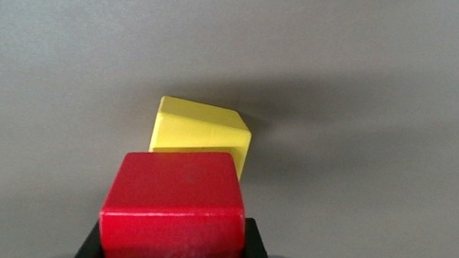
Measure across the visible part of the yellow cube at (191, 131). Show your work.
True span ≈ 4.8 cm
Edges: (155, 121), (248, 148)
Span in the image = √((248 − 155)² + (148 − 121)²) = 97 px
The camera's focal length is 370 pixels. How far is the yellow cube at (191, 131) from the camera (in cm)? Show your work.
Depth = focal length × true span ÷ span in the image = 370 × 4.8 ÷ 97 = 18.3 cm
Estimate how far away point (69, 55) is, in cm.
22.2
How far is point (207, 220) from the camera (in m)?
0.126
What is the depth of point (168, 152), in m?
0.173
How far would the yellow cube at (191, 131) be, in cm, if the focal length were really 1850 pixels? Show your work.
Depth = focal length × true span ÷ span in the image = 1850 × 4.8 ÷ 97 = 91.5 cm
